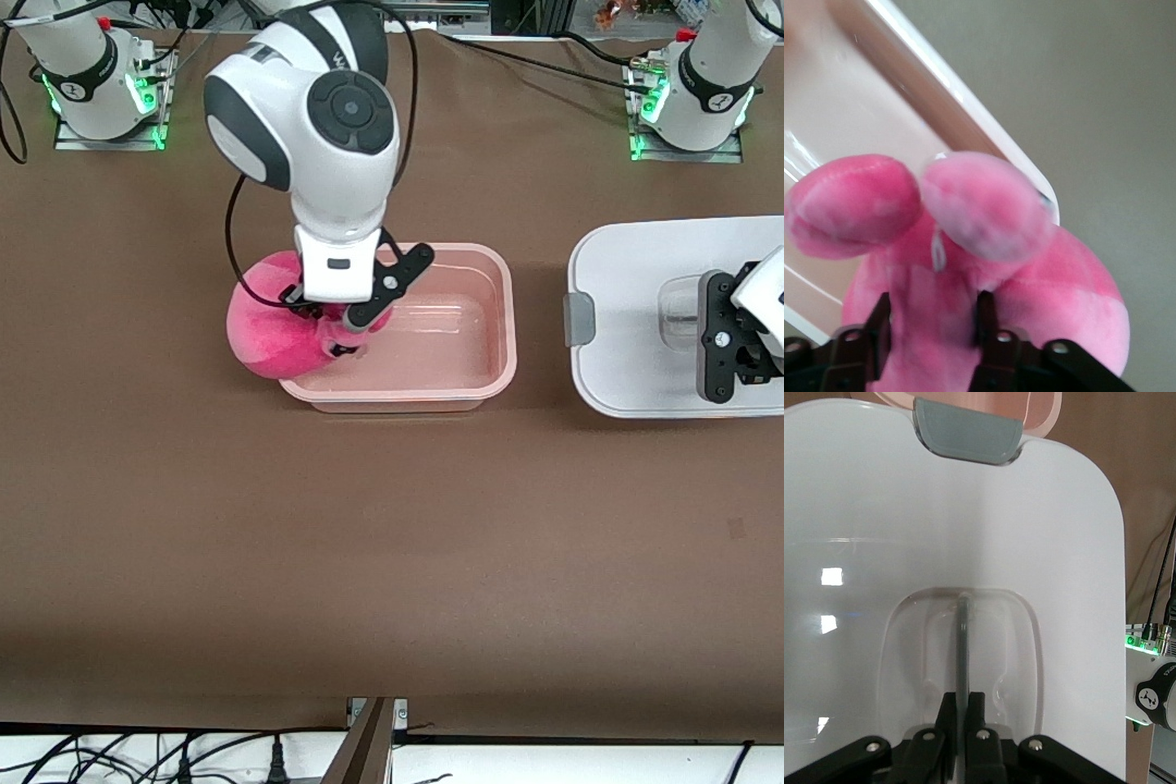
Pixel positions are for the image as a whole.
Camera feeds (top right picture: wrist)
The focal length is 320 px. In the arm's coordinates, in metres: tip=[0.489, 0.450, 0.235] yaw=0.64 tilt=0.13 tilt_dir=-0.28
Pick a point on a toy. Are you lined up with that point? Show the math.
Toy: at (967, 237)
Going straight down, the gripper lands at: (939, 312)
Offset right in the image: about 0.013 m
Offset up in the image: about 0.045 m
Image right, in the arm's axes = (cos(yaw), sin(yaw)) = (cos(0.64), sin(0.64)) = (0.802, 0.597)
Image up, in the arm's axes = (-sin(yaw), cos(yaw)) = (-0.597, 0.802)
Move = offset right * image right + offset up * image up = 0.013 * (0.802, 0.597) + 0.045 * (-0.597, 0.802) = (-0.016, 0.044) m
New position = tip + move = (0.489, 0.450) + (-0.016, 0.044) = (0.473, 0.494) m
Length of the move = sqrt((-0.016)^2 + 0.044^2) = 0.047 m
Lined up (within 0.02 m)? 0.047 >= 0.02, so no
